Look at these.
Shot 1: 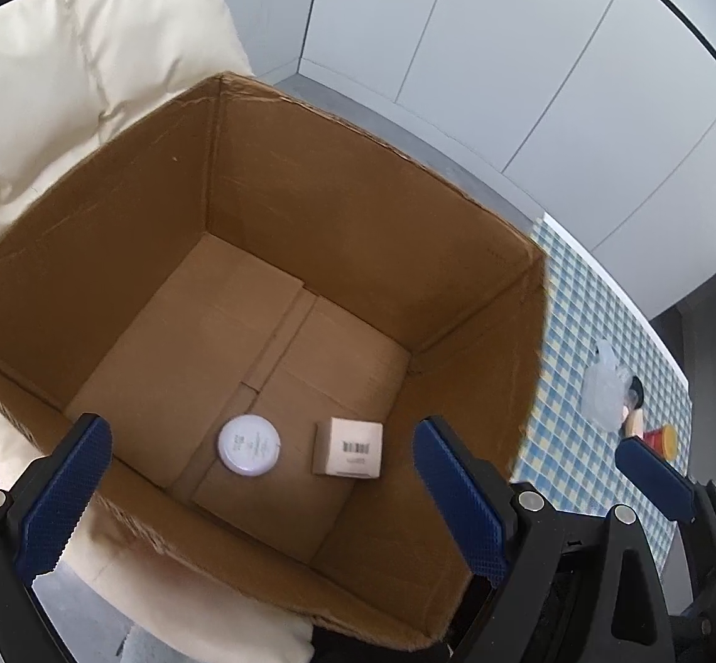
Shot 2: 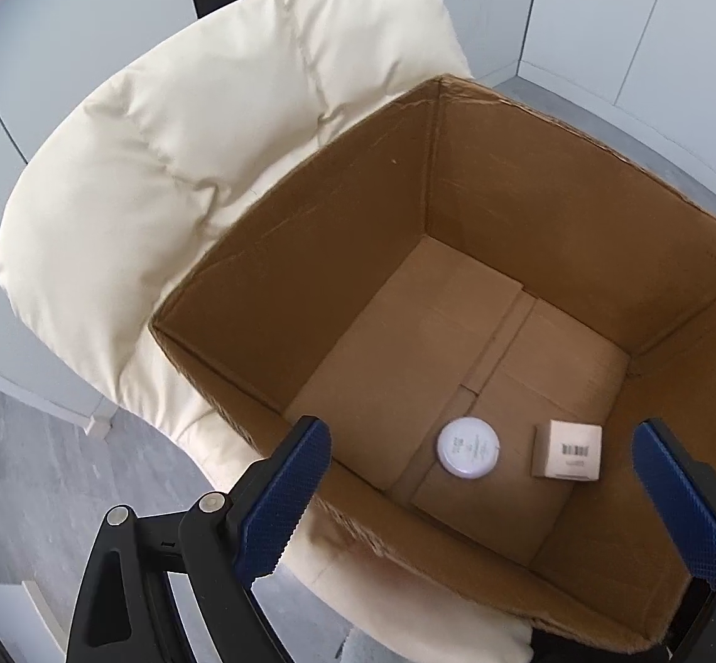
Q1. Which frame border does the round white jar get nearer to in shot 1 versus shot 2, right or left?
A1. left

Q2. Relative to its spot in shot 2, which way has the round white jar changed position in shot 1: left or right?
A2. left

